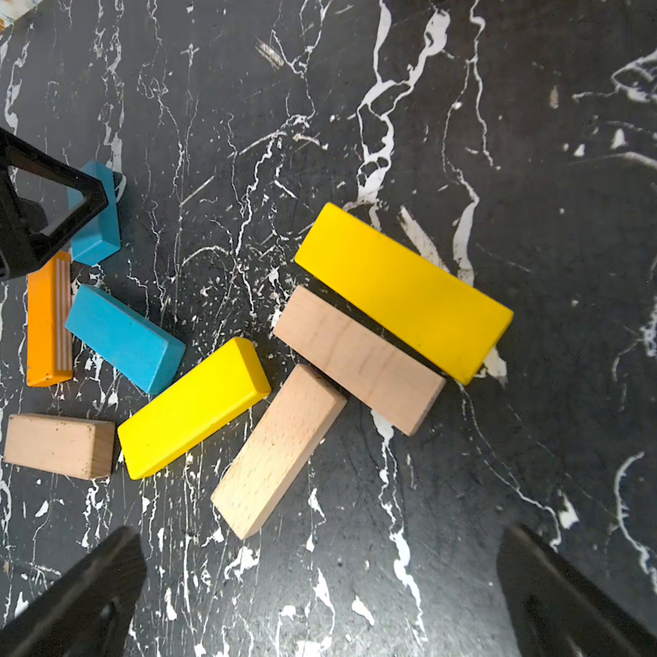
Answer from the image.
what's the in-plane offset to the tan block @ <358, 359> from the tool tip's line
14 millimetres right, 10 millimetres up
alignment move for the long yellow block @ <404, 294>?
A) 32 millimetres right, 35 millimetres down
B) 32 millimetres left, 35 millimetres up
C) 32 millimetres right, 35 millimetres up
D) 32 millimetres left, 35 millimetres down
C
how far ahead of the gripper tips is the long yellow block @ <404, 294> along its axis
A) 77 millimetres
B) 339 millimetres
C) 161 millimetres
A
